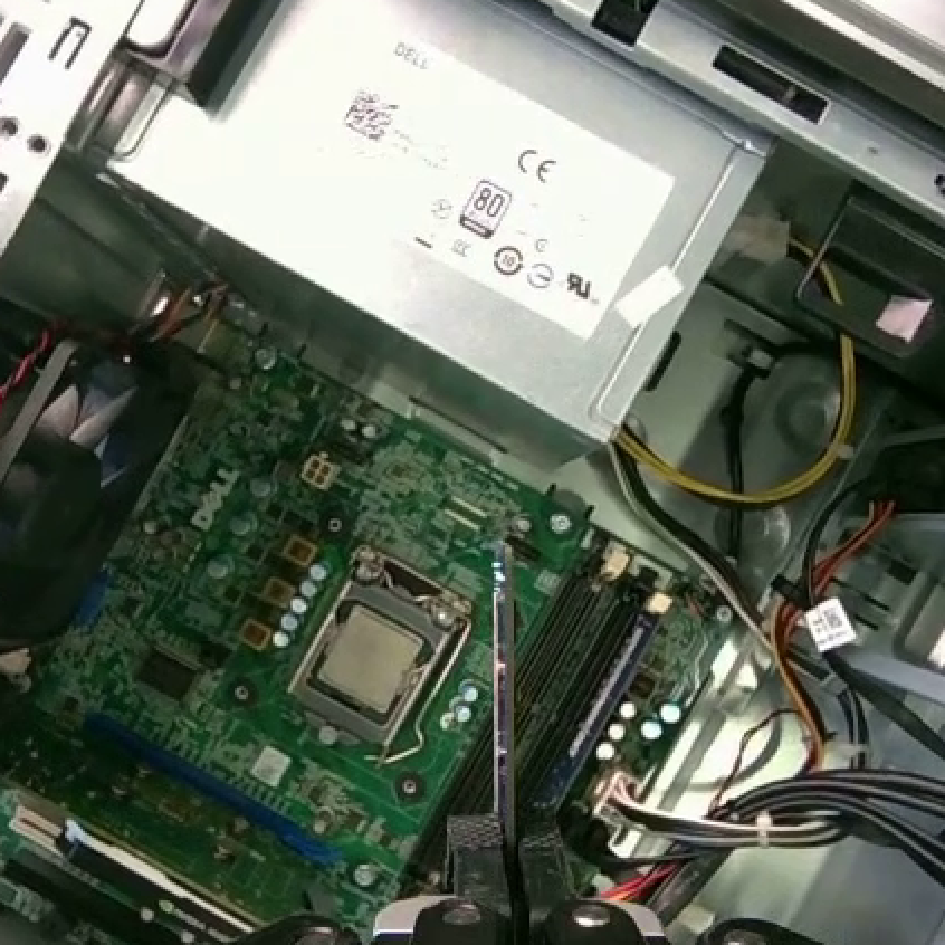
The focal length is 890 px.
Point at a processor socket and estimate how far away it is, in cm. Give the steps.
Pixel: (392, 637)
Edges: (341, 726), (421, 576)
Size in pixels = sqrt((421 - 341)^2 + (726 - 576)^2) = 170 px
Physical size ≈ 6.5 cm
Depth = focal length * physical size / size in pixels = 890 * 6.5 / 170 = 34.0 cm
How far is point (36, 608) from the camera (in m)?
0.27
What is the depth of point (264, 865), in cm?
30.6
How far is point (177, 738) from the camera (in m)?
0.34
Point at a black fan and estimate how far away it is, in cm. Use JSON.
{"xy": [23, 537], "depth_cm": 23.6}
